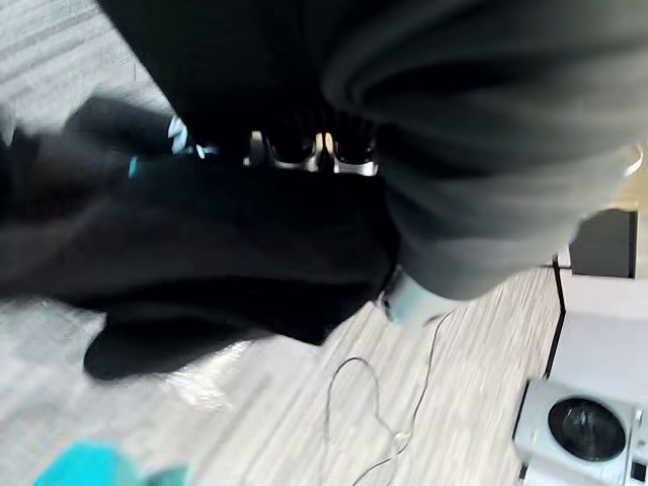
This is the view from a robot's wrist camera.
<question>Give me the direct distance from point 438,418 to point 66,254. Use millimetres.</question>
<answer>1458 millimetres.</answer>
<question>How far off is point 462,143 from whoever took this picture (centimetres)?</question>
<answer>5.7 centimetres.</answer>
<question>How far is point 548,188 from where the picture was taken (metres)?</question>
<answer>0.060 metres.</answer>
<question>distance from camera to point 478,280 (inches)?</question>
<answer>3.4 inches.</answer>
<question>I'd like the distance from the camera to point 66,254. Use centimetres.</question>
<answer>10.0 centimetres.</answer>
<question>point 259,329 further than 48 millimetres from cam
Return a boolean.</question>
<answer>True</answer>
